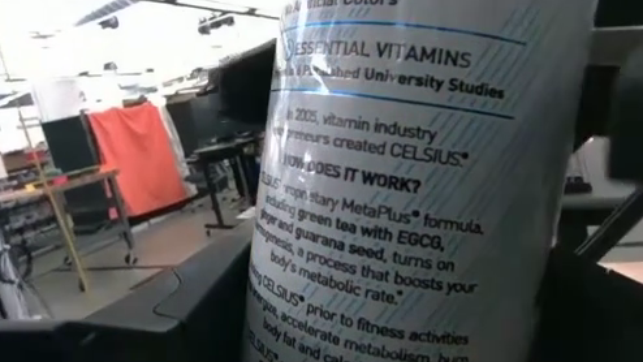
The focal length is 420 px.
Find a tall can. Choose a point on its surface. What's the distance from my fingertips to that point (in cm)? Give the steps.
Where the fingertips would meet: at (376, 235), depth ~ 11.0 cm
Tall can: at (439, 16), depth ~ 5.9 cm
Ahead = object depth - fingertip depth = 5.9 - 11.0 = -5.1 cm
Right of the fingertips ~ 0.4 cm
Down from the fingertips ~ -3.9 cm
Total distance = sqrt(ahead**2 + right**2 + down**2) = sqrt((-5.1)**2 + 0.4**2 + (-3.9)**2) = 6.4 cm
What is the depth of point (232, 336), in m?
0.077
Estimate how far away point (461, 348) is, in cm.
6.2
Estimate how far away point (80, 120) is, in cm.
443.7
